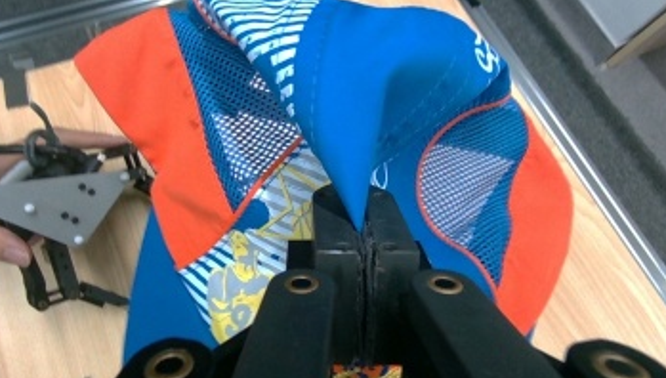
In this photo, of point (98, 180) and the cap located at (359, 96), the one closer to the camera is the cap located at (359, 96).
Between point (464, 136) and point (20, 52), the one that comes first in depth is point (464, 136).
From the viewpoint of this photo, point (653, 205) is 1213 mm away.
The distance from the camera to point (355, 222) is 91 mm.
